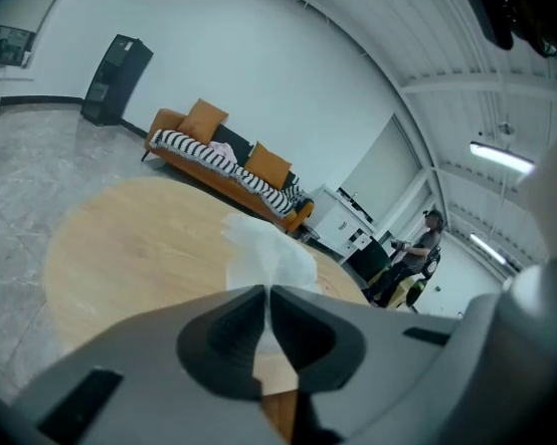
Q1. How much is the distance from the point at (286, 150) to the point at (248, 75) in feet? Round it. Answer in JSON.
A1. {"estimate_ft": 3}

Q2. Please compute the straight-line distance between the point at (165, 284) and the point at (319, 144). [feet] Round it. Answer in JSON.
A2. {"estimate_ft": 7}

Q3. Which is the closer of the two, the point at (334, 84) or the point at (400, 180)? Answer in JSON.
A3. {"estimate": "point at (334, 84)"}

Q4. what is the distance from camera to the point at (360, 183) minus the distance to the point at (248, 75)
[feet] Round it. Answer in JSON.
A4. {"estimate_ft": 4}

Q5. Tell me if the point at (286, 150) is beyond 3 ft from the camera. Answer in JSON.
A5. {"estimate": true}

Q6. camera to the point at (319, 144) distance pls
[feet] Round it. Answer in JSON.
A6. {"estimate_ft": 6}

